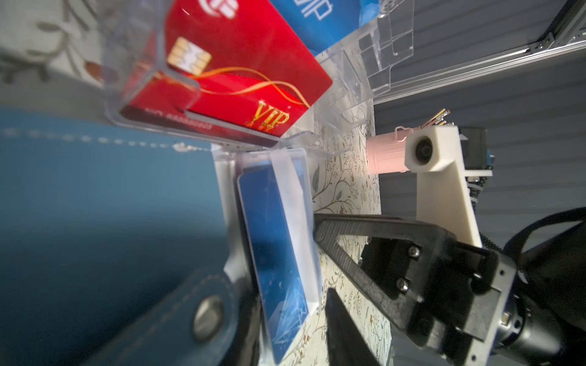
More than 3 centimetres between the camera and the spot at (233, 30)? Return a boolean. -> true
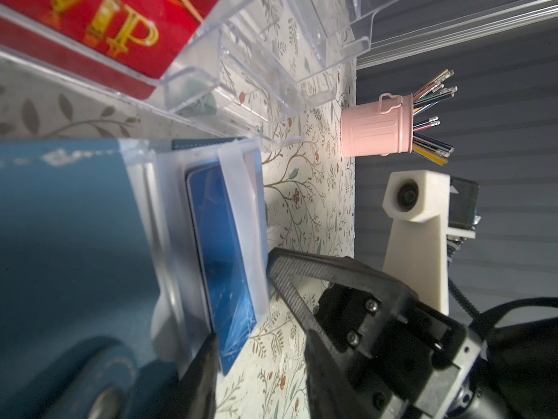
More than 6 centimetres between the camera and the spot at (399, 401)? Return a boolean. -> true
